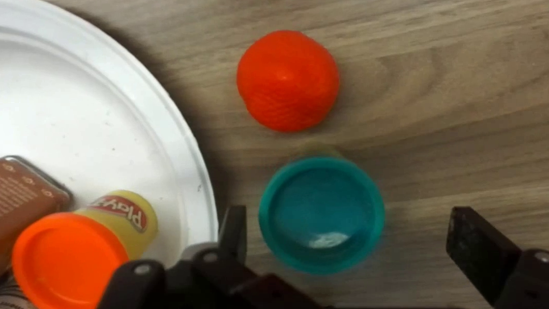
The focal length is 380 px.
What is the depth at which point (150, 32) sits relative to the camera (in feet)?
0.629

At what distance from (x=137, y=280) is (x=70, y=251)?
0.085 meters

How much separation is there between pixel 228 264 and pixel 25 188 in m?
0.141

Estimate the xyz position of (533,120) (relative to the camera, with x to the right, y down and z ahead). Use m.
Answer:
(0.129, -0.017, 0.189)

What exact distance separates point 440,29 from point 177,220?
0.165 m

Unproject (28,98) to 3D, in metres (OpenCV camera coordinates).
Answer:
(-0.130, -0.029, 0.203)

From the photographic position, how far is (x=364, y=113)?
7.64 inches

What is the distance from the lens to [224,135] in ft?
0.665

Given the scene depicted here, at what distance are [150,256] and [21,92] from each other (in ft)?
0.370

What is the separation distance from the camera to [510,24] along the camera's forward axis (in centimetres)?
17.8

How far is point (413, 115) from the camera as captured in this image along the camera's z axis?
0.192m

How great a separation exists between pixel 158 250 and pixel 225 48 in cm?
12.0

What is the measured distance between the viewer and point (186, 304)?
111mm

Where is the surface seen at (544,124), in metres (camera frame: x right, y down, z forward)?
(0.134, -0.015, 0.189)

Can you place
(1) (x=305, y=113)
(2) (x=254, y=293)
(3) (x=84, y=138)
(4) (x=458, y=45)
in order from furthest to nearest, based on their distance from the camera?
(3) (x=84, y=138)
(4) (x=458, y=45)
(1) (x=305, y=113)
(2) (x=254, y=293)

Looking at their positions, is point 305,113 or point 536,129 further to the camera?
point 536,129

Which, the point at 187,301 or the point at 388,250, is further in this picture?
the point at 388,250

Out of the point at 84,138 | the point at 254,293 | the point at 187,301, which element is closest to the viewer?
the point at 254,293

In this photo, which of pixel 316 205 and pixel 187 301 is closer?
pixel 187 301

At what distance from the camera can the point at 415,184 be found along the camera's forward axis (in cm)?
20.2

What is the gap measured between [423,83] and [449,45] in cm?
2.0

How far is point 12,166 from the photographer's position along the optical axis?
201mm

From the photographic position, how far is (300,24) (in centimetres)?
18.5
